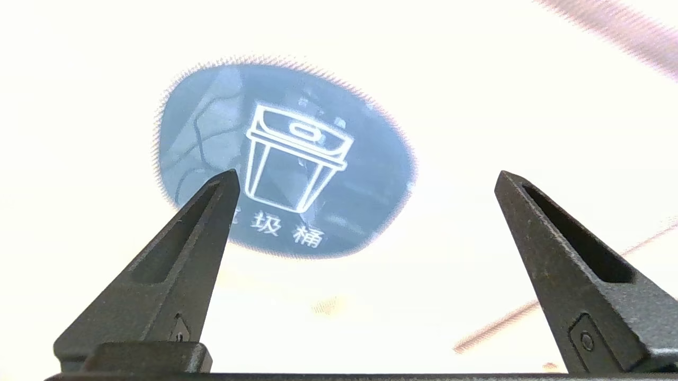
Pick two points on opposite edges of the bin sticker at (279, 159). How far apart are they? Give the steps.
Actual span ≈ 9.8 cm
Edge pixels: (158, 119), (406, 201)
Apparent span = sqrt((406 - 158)^2 + (201 - 119)^2) = 261 px
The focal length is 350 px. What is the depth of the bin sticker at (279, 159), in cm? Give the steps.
Depth = focal length * actual span / apparent span = 350 * 9.8 / 261 = 13.1 cm
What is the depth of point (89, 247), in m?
0.159
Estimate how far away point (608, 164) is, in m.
0.128
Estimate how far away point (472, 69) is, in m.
0.103
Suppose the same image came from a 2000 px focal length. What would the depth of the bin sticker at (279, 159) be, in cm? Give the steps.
Depth = focal length * actual span / apparent span = 2000 * 9.8 / 261 = 75.1 cm
